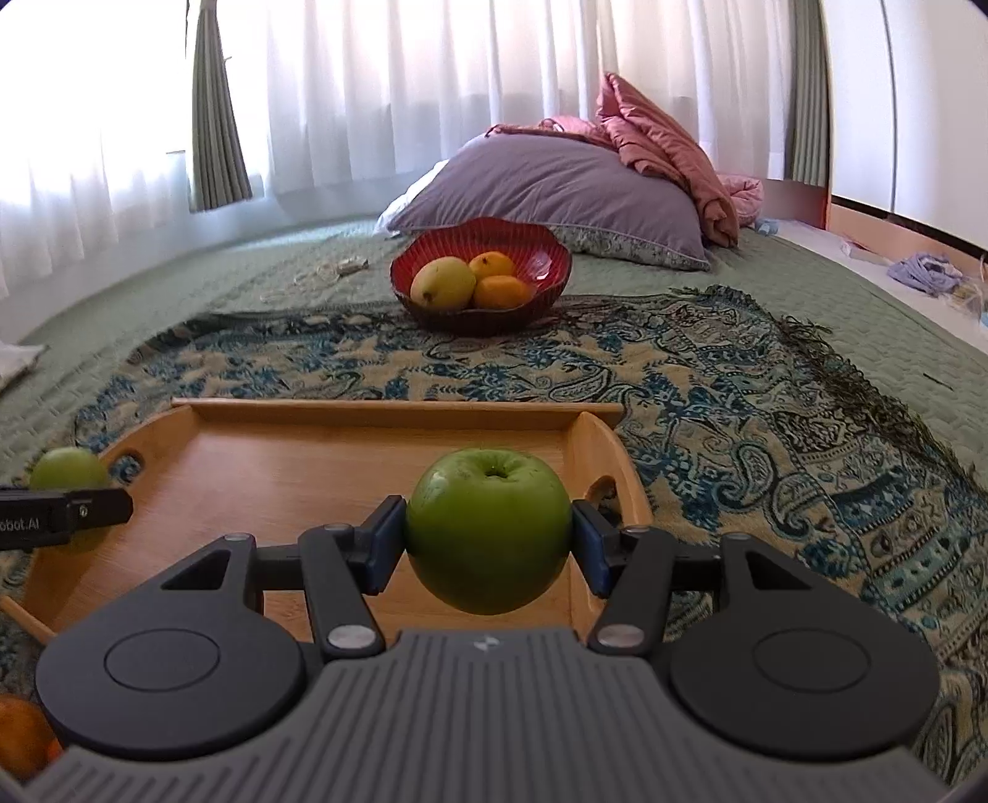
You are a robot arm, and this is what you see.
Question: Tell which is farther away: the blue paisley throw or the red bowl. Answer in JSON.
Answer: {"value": "red bowl"}

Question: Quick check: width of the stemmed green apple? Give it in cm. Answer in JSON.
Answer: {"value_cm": 4.3}

